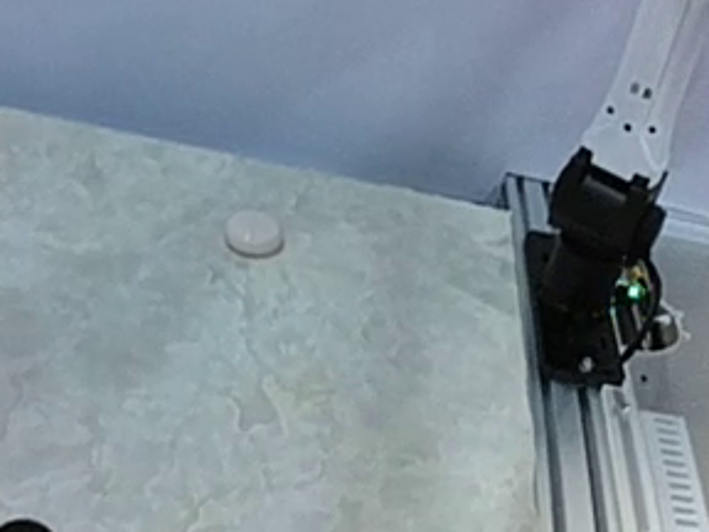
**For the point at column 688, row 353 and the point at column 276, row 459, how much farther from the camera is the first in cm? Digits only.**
16.2

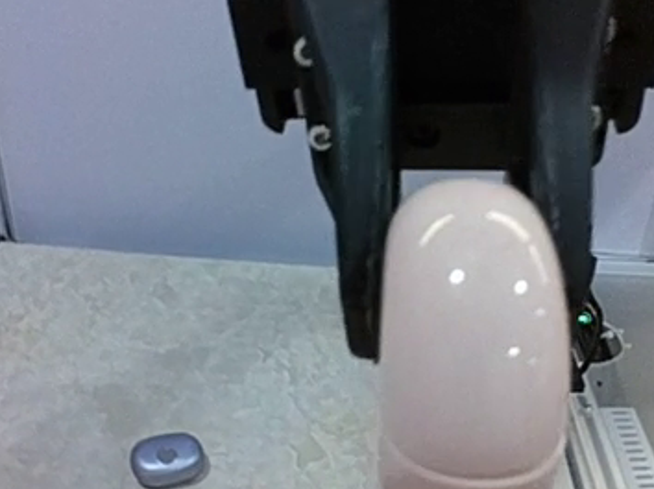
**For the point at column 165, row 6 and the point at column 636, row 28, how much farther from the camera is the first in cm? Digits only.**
62.5

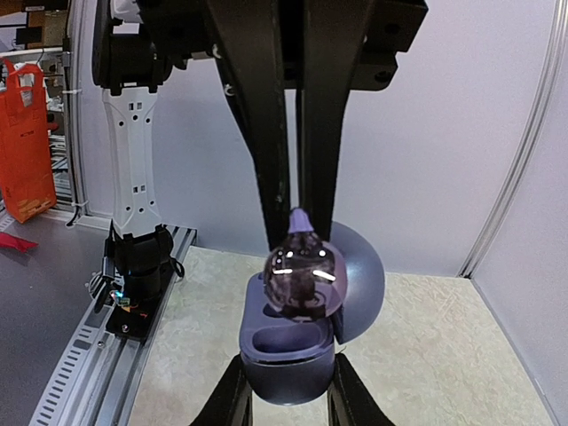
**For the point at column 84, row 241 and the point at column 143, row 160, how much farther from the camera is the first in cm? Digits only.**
20.2

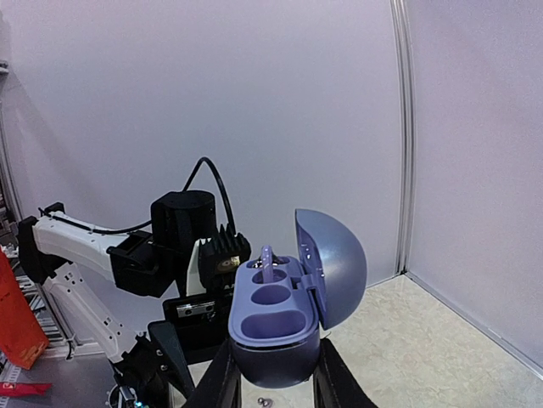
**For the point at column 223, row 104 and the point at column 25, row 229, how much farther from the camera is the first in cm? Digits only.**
25.6

